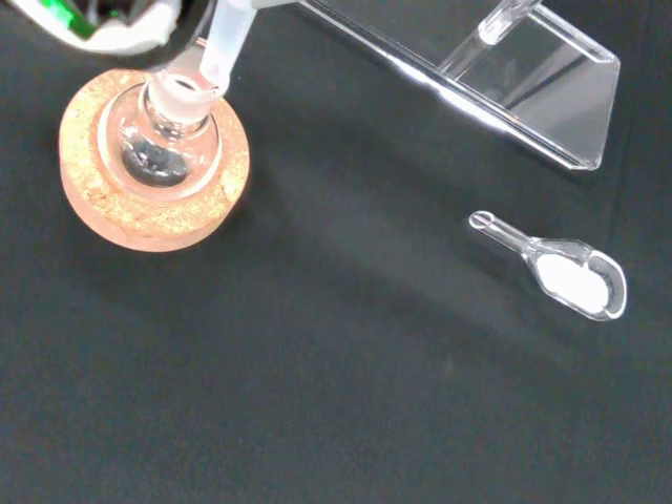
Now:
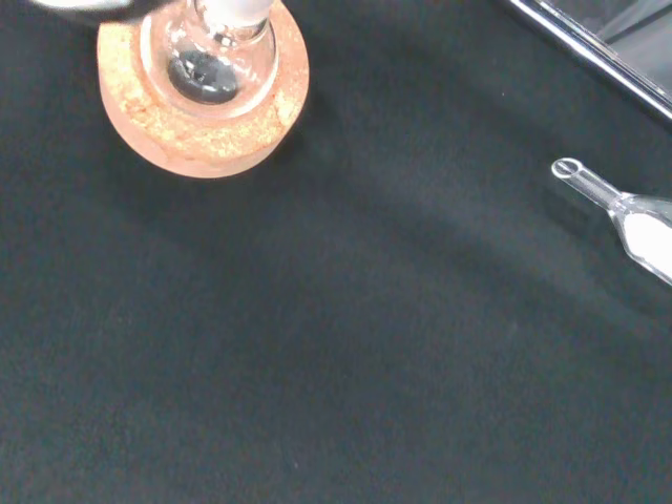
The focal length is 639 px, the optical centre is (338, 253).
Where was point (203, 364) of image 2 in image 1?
[169, 423]
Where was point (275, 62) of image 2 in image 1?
[219, 147]
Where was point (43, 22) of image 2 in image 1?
[7, 125]
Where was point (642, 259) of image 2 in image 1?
[556, 294]
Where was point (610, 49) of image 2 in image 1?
[511, 114]
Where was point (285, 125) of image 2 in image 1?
[231, 200]
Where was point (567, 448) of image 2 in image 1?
[507, 471]
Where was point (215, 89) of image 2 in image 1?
[167, 174]
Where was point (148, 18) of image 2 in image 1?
[103, 118]
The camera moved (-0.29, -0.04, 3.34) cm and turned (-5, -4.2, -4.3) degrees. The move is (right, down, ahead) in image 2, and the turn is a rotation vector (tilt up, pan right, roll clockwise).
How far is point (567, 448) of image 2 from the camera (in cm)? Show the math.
Match in image 1: (507, 471)
Lens distortion: small
Without the rotation = (507, 471) rotated by (5, 4.2, 4.3) degrees = (538, 428)
Shift in x = 538 - 567 = -29 px
Pixels from centre = 538 - 338 = 200 px
Depth = (focal length * move right - pixels from centre * move ahead) / shift = (639 * (-0.29) - 200 * 3.34) / (-29) = (-185.31 - 668) / (-29) = -853.31 / (-29) = 29.4 cm
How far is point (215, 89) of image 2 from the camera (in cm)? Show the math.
Match in image 1: (167, 174)
Lens distortion: small
Without the rotation = (167, 174) rotated by (5, 4.2, 4.3) degrees = (223, 108)
Shift in y = 108 - 89 = 19 px
Pixels from centre = 108 - 253 = -145 px
Depth = (focal length * move down - pixels from centre * move ahead) / shift = (639 * (-0.04) - (-145) * 3.34) / 19 = (-25.56 - (-484.3)) / 19 = 458.74 / 19 = 24.1 cm
